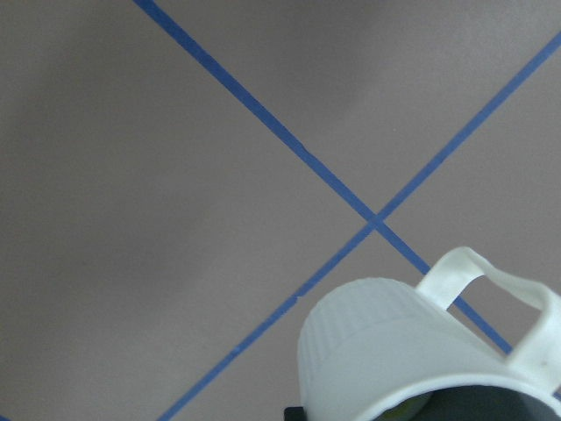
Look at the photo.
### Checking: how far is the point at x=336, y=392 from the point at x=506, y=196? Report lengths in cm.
~32.2 cm

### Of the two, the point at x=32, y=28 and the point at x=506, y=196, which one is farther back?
the point at x=506, y=196

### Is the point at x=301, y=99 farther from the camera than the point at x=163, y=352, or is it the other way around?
the point at x=163, y=352

